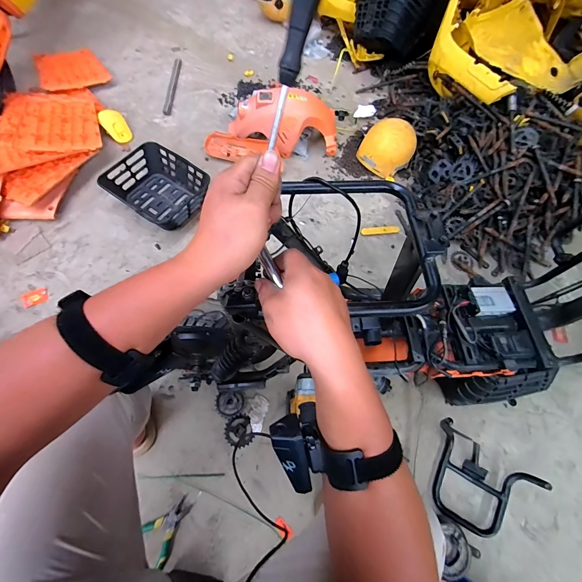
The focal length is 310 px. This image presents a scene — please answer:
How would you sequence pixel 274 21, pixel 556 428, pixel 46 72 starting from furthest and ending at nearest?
pixel 274 21 > pixel 46 72 > pixel 556 428

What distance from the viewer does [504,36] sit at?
1.157 meters

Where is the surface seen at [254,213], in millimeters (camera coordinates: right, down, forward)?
(-30, -64, 252)

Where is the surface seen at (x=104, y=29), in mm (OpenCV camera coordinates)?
(-948, -1328, 1558)

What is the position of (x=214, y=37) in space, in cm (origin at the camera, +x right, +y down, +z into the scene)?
(-37.4, -123.1, 148.9)

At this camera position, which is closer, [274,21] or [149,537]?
[149,537]

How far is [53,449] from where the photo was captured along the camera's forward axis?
360 mm

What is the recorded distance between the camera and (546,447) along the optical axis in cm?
86.7

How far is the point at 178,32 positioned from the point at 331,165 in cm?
117.8

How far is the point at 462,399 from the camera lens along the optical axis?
84.6 cm

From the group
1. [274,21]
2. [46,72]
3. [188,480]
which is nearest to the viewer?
[188,480]

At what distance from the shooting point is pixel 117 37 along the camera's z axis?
5.067 ft

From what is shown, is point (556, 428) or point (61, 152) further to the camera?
point (61, 152)

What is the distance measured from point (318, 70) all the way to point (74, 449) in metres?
1.701

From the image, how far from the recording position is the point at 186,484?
2.574ft

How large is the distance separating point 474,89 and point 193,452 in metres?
1.403

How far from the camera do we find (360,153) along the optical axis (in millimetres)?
1230

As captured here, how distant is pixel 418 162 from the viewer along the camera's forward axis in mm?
1250

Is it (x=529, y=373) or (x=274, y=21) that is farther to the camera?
(x=274, y=21)

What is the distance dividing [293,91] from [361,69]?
559 millimetres

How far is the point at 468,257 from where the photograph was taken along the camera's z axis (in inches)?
42.85

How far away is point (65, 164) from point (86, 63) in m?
0.660

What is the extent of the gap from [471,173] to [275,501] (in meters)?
1.230
